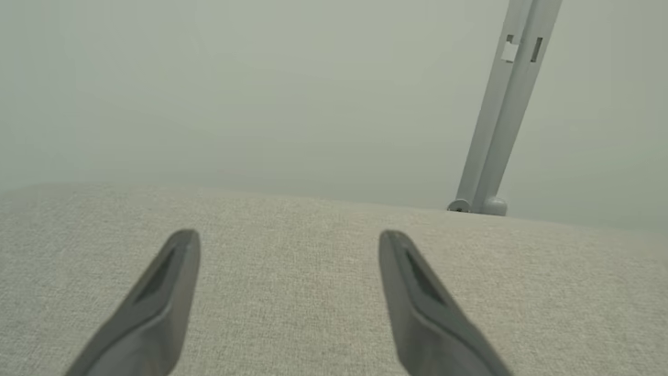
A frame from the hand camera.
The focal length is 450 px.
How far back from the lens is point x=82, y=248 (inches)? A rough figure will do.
12 inches
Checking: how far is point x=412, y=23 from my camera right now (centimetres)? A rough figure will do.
62 centimetres
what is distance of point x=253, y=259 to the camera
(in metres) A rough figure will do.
0.32 metres
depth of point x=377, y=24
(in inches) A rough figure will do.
24 inches
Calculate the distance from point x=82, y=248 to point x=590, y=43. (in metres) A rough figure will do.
0.65 metres
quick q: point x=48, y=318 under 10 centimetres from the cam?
no
